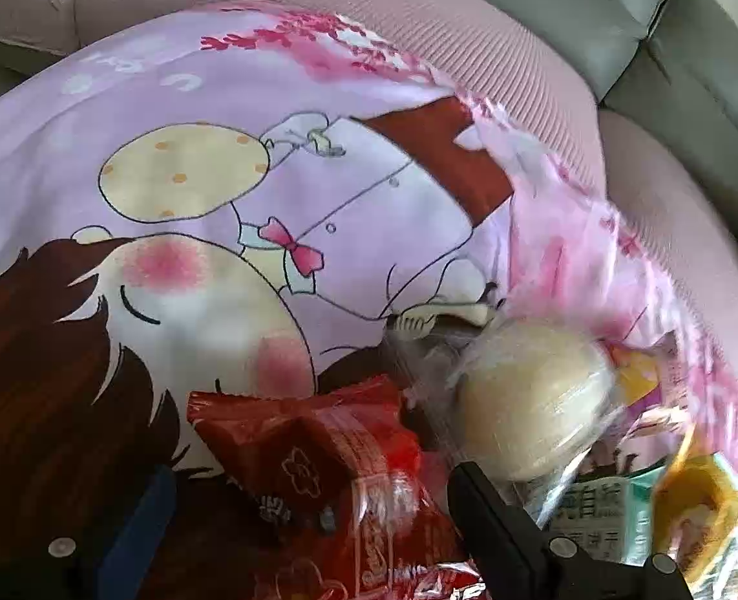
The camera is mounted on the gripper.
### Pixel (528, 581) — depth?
6.0 centimetres

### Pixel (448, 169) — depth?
19.6 centimetres

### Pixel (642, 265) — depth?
26.1 centimetres

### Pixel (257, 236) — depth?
13.6 centimetres

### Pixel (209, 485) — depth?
9.9 centimetres

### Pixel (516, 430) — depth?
10.7 centimetres

